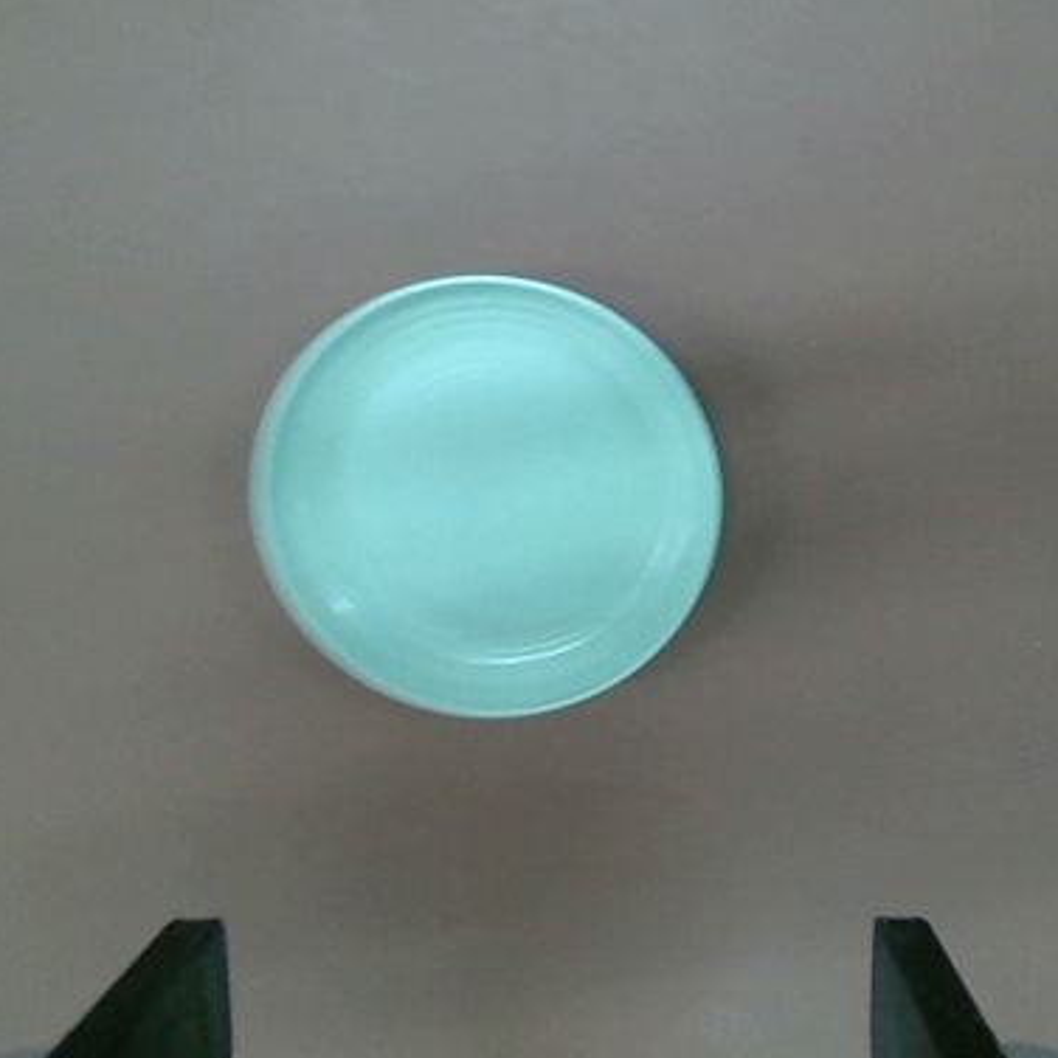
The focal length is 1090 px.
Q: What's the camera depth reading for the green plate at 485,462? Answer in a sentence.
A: The green plate at 485,462 is at a depth of 18.9 inches.
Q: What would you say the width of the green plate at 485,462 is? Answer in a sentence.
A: The green plate at 485,462 has a width of 7.8 inches.
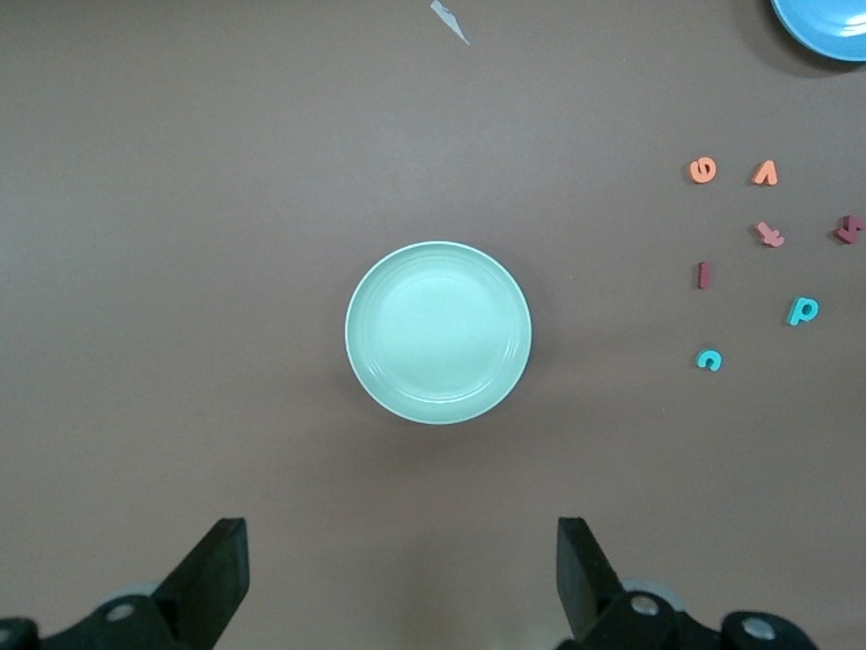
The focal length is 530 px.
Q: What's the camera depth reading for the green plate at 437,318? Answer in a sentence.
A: The green plate at 437,318 is at a depth of 22.5 inches.
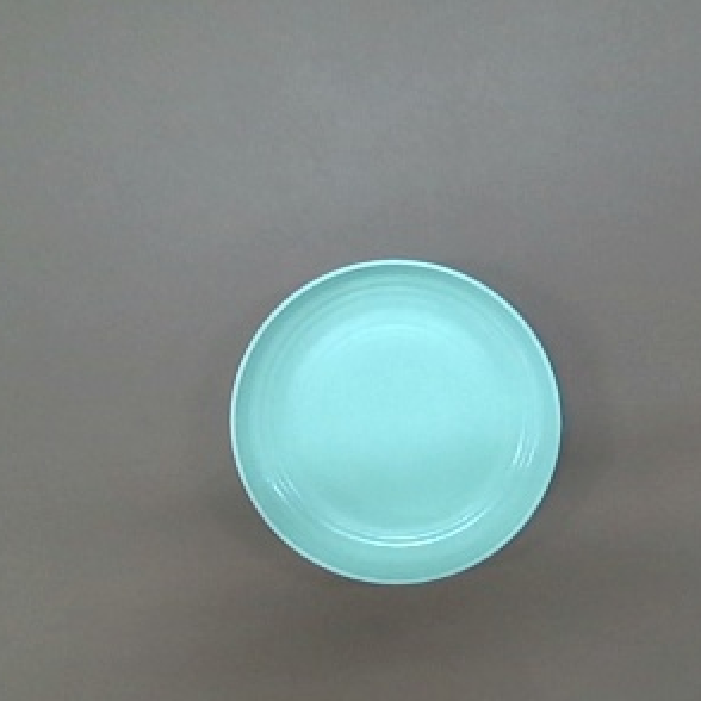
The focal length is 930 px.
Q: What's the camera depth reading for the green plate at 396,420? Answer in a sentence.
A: The green plate at 396,420 is at a depth of 22.5 inches.
